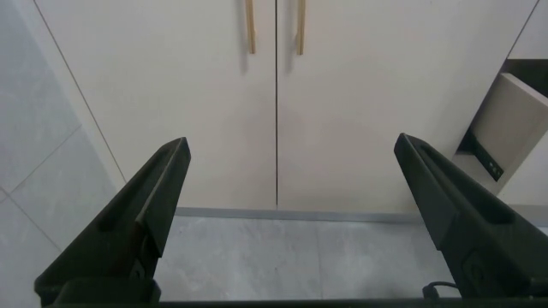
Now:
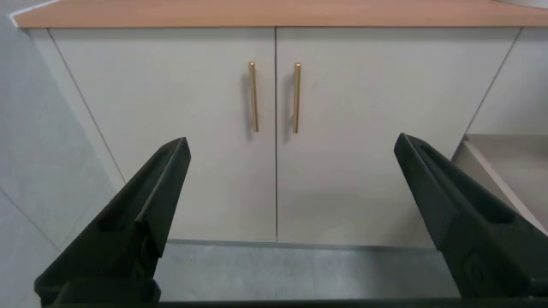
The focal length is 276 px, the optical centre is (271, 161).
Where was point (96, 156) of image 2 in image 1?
[65, 95]
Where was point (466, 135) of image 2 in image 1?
[506, 63]
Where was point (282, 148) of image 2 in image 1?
[283, 81]
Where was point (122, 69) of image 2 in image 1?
out of view
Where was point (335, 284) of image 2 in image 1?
[343, 258]
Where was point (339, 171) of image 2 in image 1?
[351, 113]
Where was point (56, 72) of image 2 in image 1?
out of view
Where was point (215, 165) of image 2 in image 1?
[204, 106]
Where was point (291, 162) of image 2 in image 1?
[294, 101]
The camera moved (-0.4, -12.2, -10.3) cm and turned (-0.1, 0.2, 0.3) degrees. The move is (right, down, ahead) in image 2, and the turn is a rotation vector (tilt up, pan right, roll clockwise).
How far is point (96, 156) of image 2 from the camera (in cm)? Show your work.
Same point in image 1: (65, 95)
Lens distortion: small
With the camera's turn undone = (65, 95) rotated by (0.1, -0.2, -0.3) degrees = (63, 95)
Disparity in y = 95 - 156 = -61 px
Pixels from centre = 95 - 161 = -66 px
Depth = (focal length * move down - pixels from centre * move ahead) / disparity = (276 * (-12.2) - (-66) * (-10.3)) / (-61) = (-3367.2 - 679.8) / (-61) = -4047 / (-61) = 66.3 cm
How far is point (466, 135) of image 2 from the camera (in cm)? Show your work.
Same point in image 1: (506, 63)
Lens distortion: too large to triangulate
Depth: about 56.7 cm
